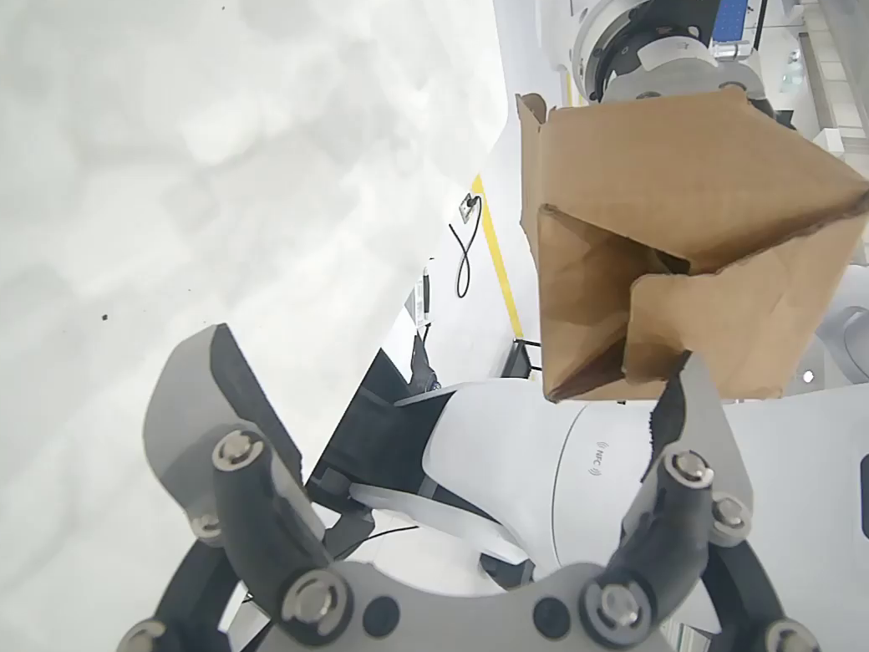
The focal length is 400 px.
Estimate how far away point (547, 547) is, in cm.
43.5
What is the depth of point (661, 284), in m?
0.11
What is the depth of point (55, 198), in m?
0.17
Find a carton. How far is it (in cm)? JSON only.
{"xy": [695, 221], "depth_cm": 10.0}
